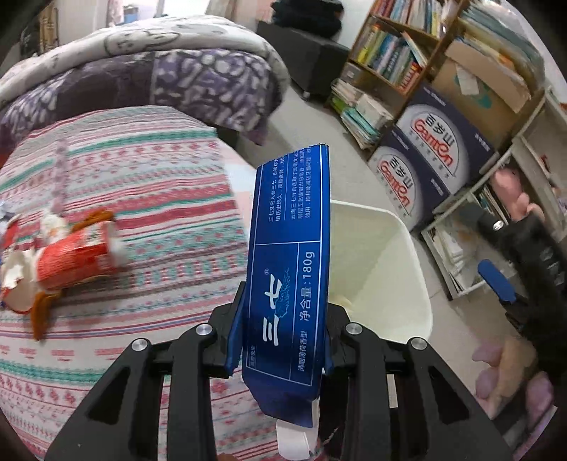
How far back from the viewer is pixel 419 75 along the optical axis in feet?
1.72

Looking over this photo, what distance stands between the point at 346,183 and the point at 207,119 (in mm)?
548

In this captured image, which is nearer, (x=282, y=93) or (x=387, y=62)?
(x=282, y=93)

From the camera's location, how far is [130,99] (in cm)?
31.9

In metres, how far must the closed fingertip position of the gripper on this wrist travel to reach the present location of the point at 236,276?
0.09

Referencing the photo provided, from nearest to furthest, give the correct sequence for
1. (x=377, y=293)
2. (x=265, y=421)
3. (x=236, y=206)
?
(x=265, y=421), (x=236, y=206), (x=377, y=293)

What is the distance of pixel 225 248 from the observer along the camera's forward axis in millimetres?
225

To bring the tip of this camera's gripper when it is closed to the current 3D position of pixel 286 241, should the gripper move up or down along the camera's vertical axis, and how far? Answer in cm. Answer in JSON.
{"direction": "up", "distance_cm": 3.2}

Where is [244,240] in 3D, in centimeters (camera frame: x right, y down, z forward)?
(-3.7, 0.6, 23.5)

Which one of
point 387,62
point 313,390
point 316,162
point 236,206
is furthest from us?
point 387,62

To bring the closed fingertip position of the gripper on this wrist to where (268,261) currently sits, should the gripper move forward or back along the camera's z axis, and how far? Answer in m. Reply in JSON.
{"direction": "back", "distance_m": 0.028}

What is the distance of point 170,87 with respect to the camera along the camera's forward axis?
0.35 meters

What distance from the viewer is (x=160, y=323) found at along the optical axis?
0.552 ft

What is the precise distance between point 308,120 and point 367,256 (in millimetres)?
839

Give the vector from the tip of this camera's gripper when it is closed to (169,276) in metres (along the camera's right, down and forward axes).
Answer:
(-0.107, 0.006, 0.062)

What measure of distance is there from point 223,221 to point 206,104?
0.33 metres

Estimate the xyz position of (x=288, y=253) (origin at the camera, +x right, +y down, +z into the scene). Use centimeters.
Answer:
(0.4, 0.8, 9.7)

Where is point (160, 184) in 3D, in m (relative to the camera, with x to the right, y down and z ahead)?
(-0.148, -0.063, 0.240)

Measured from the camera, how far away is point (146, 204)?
22.4cm

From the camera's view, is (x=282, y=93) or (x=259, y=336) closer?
(x=259, y=336)

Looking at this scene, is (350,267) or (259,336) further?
(350,267)

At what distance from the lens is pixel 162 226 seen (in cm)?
21.7

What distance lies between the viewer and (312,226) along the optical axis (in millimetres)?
94

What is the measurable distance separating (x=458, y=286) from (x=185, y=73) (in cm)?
105.6

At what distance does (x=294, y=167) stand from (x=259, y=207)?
0.03 meters

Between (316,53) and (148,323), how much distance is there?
1.26 metres

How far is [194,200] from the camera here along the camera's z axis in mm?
245
